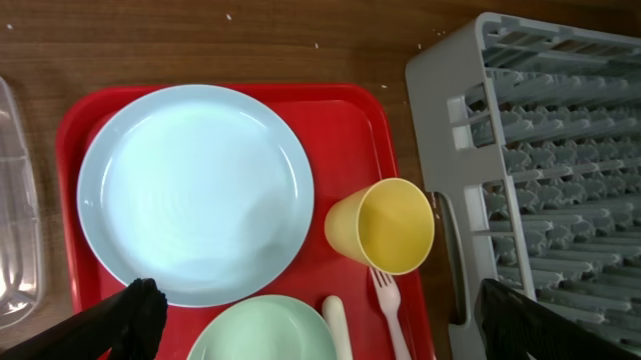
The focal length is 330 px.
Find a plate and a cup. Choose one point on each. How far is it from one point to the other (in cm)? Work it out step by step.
Plate: at (196, 184), depth ≈ 28.4 cm
Cup: at (379, 221), depth ≈ 31.7 cm
Difference in the image plane ≈ 16.9 cm
Depth difference = 31.7 - 28.4 = 3.3 cm
Straight-line distance = √(difference in the image plane² + depth difference²) = √(16.9² + 3.3²) = 17.2 cm
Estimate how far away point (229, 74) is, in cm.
31.3
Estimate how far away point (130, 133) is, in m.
0.266
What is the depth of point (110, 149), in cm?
25.7
